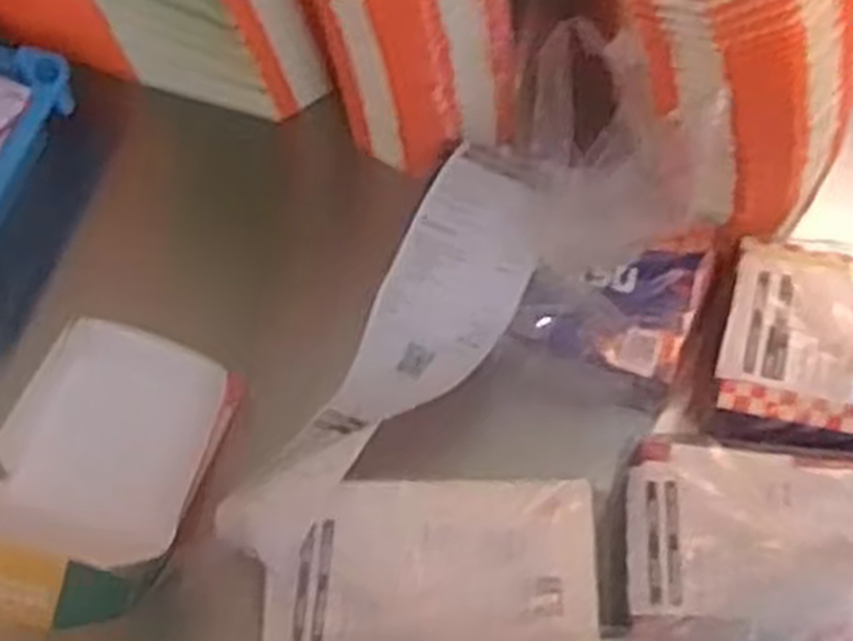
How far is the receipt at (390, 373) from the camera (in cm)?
63.3
